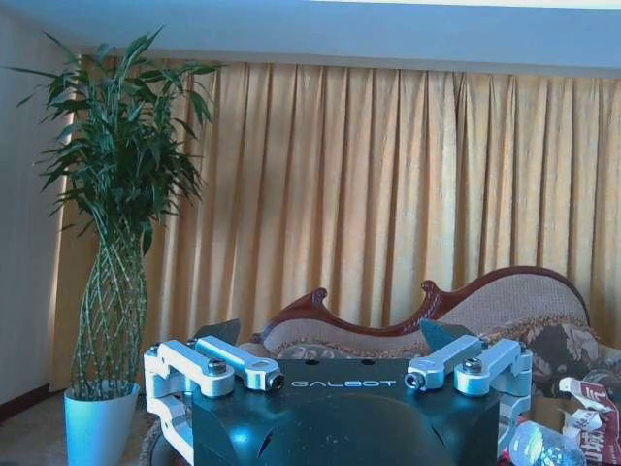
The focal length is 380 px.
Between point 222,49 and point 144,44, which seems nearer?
point 144,44

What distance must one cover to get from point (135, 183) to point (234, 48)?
1.106 m

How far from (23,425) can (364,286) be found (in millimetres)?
2143

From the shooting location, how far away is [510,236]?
2.511 meters

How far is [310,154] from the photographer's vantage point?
8.414ft

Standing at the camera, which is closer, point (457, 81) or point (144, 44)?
point (144, 44)

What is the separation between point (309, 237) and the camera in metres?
2.532

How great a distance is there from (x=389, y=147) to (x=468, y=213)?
677mm

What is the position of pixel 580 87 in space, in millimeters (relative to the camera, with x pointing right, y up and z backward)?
(1801, 1010, -2533)

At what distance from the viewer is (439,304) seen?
1973 millimetres

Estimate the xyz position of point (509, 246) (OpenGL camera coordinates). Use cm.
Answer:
(130.4, -5.0, -250.2)

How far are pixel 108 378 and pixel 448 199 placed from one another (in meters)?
2.197

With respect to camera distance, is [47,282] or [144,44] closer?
[144,44]

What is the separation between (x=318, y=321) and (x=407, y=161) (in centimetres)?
125.0

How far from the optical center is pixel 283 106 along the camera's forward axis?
258.3 centimetres

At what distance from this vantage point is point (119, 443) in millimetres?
1821

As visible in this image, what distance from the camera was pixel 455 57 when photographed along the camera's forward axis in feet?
7.427

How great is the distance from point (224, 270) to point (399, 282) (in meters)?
1.161

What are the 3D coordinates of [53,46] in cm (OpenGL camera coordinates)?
(-164.1, 122.5, -240.9)

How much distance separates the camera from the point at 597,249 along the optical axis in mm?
2494

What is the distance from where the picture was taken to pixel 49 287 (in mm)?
2514
